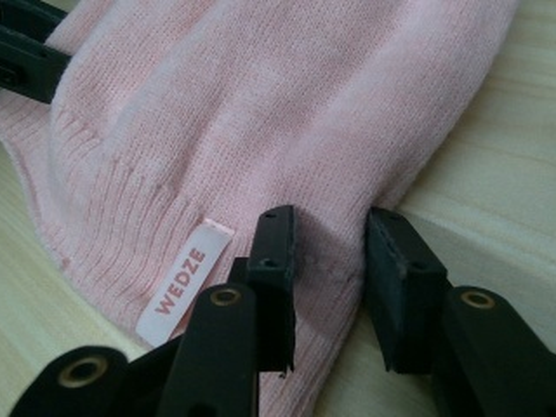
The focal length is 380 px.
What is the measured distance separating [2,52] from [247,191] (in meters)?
0.128

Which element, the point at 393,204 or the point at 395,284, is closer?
the point at 395,284

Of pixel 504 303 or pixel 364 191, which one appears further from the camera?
pixel 364 191

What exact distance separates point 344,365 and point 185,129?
8.3cm

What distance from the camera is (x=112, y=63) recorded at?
0.133 m

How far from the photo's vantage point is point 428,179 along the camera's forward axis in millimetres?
113

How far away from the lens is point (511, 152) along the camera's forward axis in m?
0.106

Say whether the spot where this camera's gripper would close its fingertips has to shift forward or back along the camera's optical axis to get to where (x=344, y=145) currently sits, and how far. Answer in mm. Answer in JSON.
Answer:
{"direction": "back", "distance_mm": 21}

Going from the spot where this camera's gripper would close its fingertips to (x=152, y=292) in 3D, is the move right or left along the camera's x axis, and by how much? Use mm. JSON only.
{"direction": "left", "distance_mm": 46}

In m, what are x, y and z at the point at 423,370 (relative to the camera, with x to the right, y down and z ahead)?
(0.029, 0.032, 0.073)

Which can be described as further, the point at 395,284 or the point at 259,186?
the point at 259,186

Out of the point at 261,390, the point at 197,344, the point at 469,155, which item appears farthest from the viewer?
the point at 469,155

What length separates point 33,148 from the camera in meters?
0.162

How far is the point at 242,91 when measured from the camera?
113mm

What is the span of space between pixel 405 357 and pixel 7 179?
0.202m

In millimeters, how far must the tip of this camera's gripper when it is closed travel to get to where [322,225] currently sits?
24

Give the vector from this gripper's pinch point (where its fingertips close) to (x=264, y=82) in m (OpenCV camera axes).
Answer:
(-0.017, -0.046, 0.000)

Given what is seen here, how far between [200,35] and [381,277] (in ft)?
0.296

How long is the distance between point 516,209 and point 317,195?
58 mm

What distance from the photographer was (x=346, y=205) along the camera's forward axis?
0.087m

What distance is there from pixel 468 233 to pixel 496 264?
0.011m

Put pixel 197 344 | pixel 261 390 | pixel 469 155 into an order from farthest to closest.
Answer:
pixel 469 155, pixel 261 390, pixel 197 344

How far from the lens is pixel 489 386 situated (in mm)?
48

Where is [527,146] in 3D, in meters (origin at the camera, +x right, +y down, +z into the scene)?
(0.071, -0.018, 0.105)

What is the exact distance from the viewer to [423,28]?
0.098 meters

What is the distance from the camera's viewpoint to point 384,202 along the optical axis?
0.093 m

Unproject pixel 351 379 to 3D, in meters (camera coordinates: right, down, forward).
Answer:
(0.020, 0.047, 0.102)
